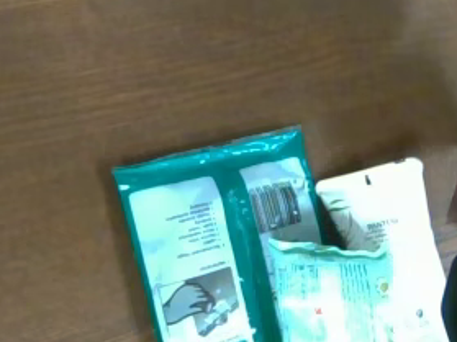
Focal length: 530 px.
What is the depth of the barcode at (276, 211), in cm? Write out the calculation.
Real size ≈ 2.9 cm
Endpoints: (270, 185), (280, 226)
Apparent size = √((280 − 270)² + (226 − 185)²) = 42 px
Distance from the camera = focal length × real size ÷ apparent size = 530 × 2.9 ÷ 42 = 36.6 cm
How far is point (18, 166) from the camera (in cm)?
36.4
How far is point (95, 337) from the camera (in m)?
0.345
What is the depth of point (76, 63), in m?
0.391
